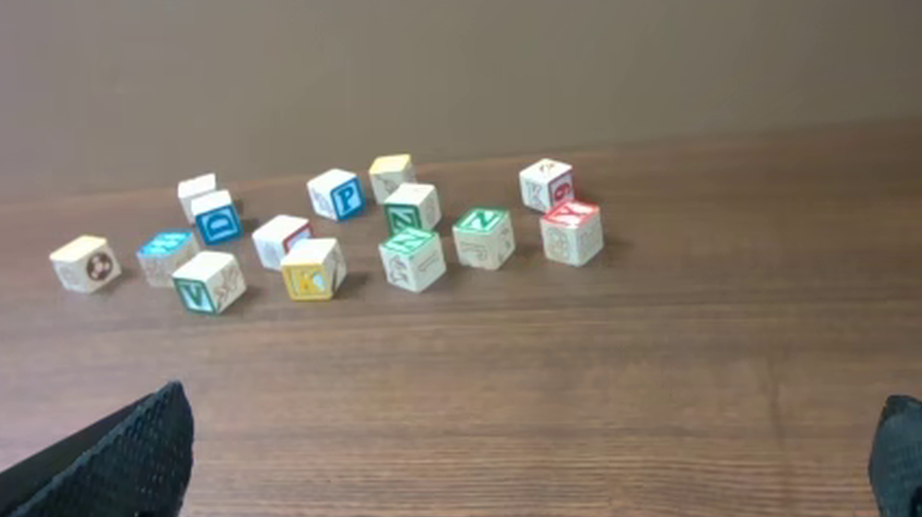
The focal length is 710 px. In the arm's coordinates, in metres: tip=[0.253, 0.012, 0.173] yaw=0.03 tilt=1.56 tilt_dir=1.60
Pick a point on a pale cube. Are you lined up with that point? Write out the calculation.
Pale cube: at (483, 235)
Where the gripper would land, going straight down: below the picture
Offset right in the picture: about -0.054 m
Offset up in the picture: about 0.333 m
Picture right, in the arm's axes = (cos(yaw), sin(yaw)) = (cos(0.03), sin(0.03)) = (1.000, 0.030)
Picture up, in the arm's axes = (-sin(yaw), cos(yaw)) = (-0.030, 1.000)
Move = offset right * picture right + offset up * picture up = -0.054 * (1.000, 0.030) + 0.333 * (-0.030, 1.000) = (-0.064, 0.331) m
New position = tip + move = (0.253, 0.012) + (-0.064, 0.331) = (0.189, 0.343) m
Length of the move = sqrt((-0.064)^2 + 0.331^2) = 0.337 m
Lined up (within 0.02 m)? 0.337 >= 0.02, so no
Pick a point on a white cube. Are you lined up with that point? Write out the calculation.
White cube: at (412, 250)
Where the gripper would land, going straight down: below the picture
Offset right in the picture: about -0.100 m
Offset up in the picture: about 0.321 m
Picture right, in the arm's axes = (cos(yaw), sin(yaw)) = (cos(0.03), sin(0.03)) = (1.000, 0.030)
Picture up, in the arm's axes = (-sin(yaw), cos(yaw)) = (-0.030, 1.000)
Move = offset right * picture right + offset up * picture up = -0.100 * (1.000, 0.030) + 0.321 * (-0.030, 1.000) = (-0.110, 0.318) m
New position = tip + move = (0.253, 0.012) + (-0.110, 0.318) = (0.143, 0.330) m
Length of the move = sqrt((-0.110)^2 + 0.318^2) = 0.336 m
Lined up (within 0.02 m)? 0.336 >= 0.02, so no
